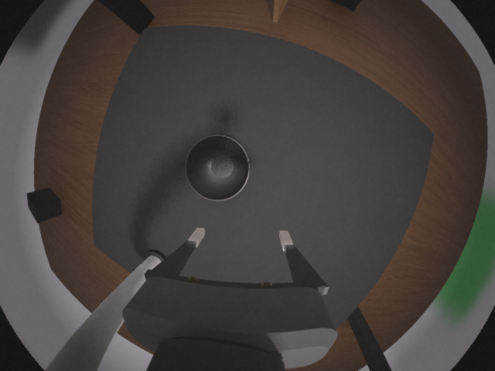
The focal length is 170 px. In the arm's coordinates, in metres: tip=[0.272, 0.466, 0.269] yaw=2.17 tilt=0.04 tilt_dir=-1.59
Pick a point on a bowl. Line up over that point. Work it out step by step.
Bowl: at (217, 168)
Going straight down, the gripper lands at: (253, 184)
Offset right in the picture ≈ -0.093 m
Offset up in the picture ≈ 0.041 m
Picture right, in the arm's axes = (cos(yaw), sin(yaw)) = (cos(2.17), sin(2.17)) = (-0.564, 0.826)
Picture up, in the arm's axes = (-sin(yaw), cos(yaw)) = (-0.826, -0.564)
Move = offset right · picture right + offset up · picture up = -0.093 · (-0.564, 0.826) + 0.041 · (-0.826, -0.564) = (0.019, -0.100) m
New position = tip + move = (0.272, 0.466) + (0.019, -0.100) = (0.291, 0.366) m
Length of the move = √(0.019² + (-0.100)²) = 0.102 m
Already lined up (within 0.02 m)? 0.102 ≥ 0.02, so no
